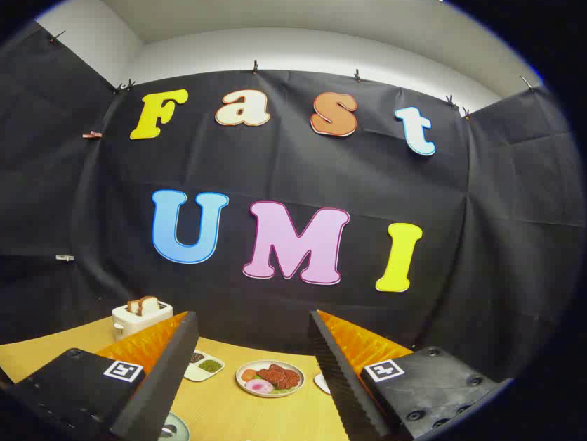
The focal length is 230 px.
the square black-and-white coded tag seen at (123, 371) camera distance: 4.5 centimetres
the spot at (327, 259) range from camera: 77.4 centimetres
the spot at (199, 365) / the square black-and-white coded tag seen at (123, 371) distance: 69.2 centimetres
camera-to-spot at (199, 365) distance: 52.6 centimetres
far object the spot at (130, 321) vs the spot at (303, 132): the spot at (303, 132)
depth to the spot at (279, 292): 77.6 centimetres
